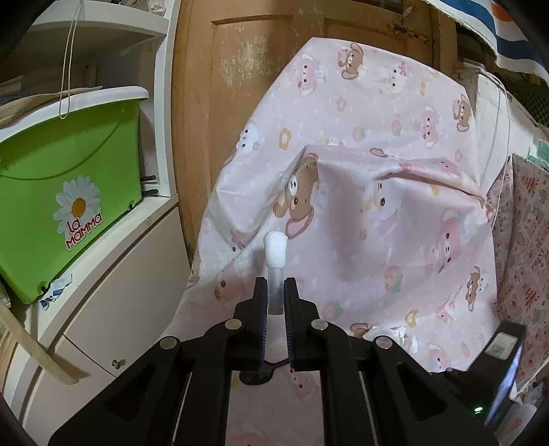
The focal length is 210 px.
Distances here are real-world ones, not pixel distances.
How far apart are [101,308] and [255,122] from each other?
1.398ft

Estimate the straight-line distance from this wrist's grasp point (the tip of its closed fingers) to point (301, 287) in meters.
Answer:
0.096

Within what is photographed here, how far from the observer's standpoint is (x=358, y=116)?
32.7cm

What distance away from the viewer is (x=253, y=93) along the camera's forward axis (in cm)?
49.8

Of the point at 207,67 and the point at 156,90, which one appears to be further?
the point at 207,67

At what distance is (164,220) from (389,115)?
555 mm

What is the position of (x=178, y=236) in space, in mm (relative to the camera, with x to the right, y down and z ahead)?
(-266, 21, 549)

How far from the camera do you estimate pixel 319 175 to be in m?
0.184

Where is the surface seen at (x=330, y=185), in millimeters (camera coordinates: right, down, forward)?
(52, -39, 183)

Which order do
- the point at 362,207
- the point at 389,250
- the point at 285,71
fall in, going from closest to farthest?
the point at 362,207
the point at 389,250
the point at 285,71

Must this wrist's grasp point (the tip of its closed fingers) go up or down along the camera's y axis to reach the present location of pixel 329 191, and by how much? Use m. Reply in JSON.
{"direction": "up", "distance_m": 0.068}

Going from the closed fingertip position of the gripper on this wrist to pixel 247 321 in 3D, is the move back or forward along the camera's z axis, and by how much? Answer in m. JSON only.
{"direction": "back", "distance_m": 0.047}

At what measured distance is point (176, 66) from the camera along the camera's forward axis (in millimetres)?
423

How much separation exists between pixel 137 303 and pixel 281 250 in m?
0.431

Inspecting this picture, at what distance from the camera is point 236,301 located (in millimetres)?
199

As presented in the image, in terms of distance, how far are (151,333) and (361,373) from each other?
54.7 cm

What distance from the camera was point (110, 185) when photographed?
32.2cm

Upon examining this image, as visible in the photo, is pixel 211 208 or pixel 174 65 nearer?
pixel 211 208

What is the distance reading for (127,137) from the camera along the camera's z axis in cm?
32.7

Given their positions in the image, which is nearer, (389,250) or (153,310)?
(389,250)

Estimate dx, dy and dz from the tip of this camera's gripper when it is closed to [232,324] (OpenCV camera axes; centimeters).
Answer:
(-1.7, 0.4, -5.1)

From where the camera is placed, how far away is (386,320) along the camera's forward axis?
24.4 centimetres

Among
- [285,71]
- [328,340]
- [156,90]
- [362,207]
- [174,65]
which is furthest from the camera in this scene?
[174,65]

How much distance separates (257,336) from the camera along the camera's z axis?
7.6 centimetres

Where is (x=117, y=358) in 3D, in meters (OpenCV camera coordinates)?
(-0.337, 0.280, 0.296)

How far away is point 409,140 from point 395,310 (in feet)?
1.016

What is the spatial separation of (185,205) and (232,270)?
565mm
